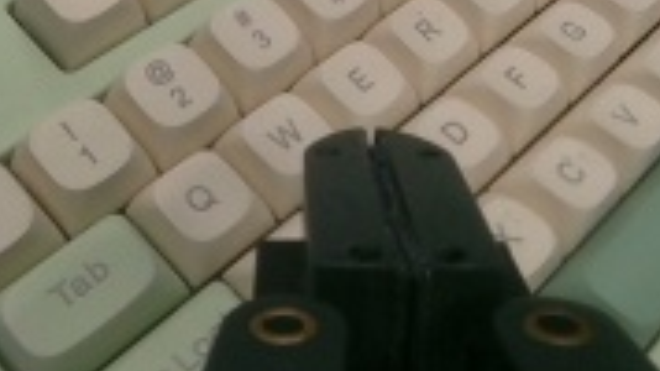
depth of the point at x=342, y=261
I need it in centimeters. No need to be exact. 8 centimeters
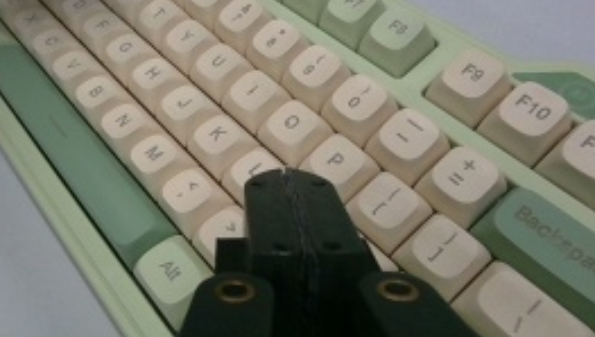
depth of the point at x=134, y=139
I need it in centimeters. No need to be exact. 16 centimeters
